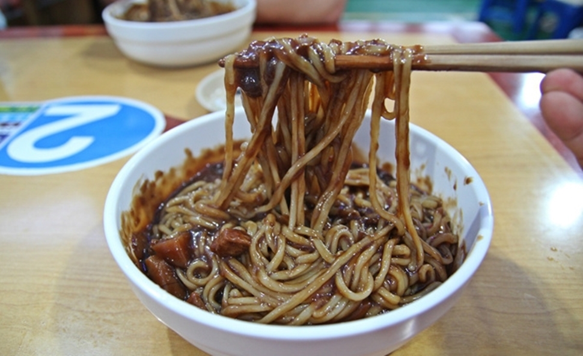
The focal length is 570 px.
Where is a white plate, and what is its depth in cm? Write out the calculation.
Location: (214, 92)
Edge pixels: (205, 76), (224, 109)
Size in pixels = √((224 − 205)² + (109 − 76)²) = 38 px
Actual size ≈ 3.3 cm
Distance = focal length × actual size / size in pixels = 570 × 3.3 / 38 = 49.5 cm
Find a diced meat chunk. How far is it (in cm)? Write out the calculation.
Location: (164, 276)
Edge pixels: (147, 258), (184, 297)
Size in pixels = √((184 − 147)² + (297 − 258)²) = 54 px
Actual size ≈ 2.7 cm
Distance = focal length × actual size / size in pixels = 570 × 2.7 / 54 = 28.5 cm
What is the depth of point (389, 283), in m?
0.28
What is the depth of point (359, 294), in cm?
26.5
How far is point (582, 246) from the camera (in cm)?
32.3
